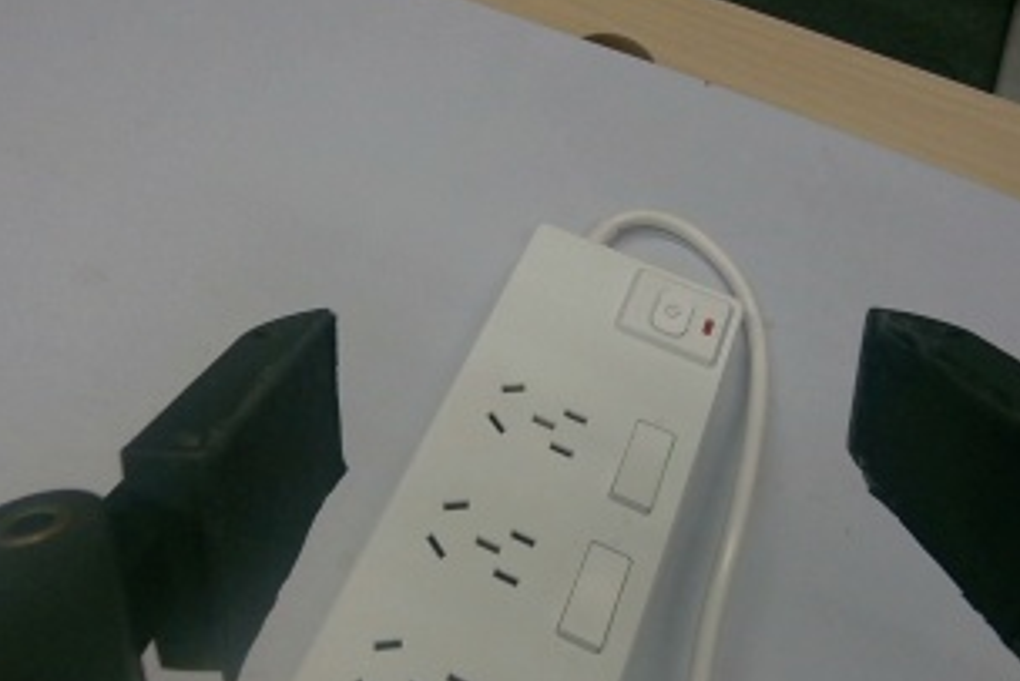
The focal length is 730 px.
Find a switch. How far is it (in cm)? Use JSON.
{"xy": [585, 618], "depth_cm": 21.4}
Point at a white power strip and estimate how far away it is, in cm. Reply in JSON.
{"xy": [488, 612], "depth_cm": 21.4}
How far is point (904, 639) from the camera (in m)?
0.244
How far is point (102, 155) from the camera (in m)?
0.315
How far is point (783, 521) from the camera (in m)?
0.260
